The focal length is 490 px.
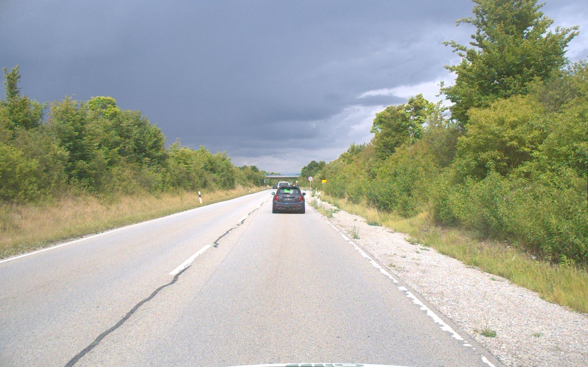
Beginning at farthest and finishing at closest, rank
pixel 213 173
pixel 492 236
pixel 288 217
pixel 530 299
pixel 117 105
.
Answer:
pixel 213 173
pixel 117 105
pixel 288 217
pixel 492 236
pixel 530 299

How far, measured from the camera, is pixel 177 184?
4800 cm

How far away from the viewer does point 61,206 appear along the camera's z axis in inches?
840

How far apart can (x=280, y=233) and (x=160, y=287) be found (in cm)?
837

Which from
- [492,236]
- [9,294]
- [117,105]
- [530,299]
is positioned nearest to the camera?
[9,294]

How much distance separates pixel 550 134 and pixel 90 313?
1219 centimetres

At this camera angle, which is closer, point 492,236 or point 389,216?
point 492,236

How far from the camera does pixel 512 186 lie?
46.4 ft

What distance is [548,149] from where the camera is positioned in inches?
501

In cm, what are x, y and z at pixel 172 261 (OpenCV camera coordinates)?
(-252, 153, 988)

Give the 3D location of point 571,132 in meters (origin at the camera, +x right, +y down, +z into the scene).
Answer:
(6.77, -1.14, 12.28)

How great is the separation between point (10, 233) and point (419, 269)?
13.2m

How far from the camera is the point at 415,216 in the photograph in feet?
69.4

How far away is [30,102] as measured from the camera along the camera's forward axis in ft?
83.4

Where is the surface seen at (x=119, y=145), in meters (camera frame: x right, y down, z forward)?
(-12.86, -2.38, 35.50)

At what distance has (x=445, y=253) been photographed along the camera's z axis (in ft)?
42.9

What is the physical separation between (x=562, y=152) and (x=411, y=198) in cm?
984

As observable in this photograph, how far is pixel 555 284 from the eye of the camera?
795 centimetres

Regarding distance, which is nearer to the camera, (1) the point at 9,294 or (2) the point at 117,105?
(1) the point at 9,294

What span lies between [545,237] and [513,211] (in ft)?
5.65

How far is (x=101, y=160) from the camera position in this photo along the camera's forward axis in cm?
2755

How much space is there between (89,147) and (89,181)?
171 centimetres
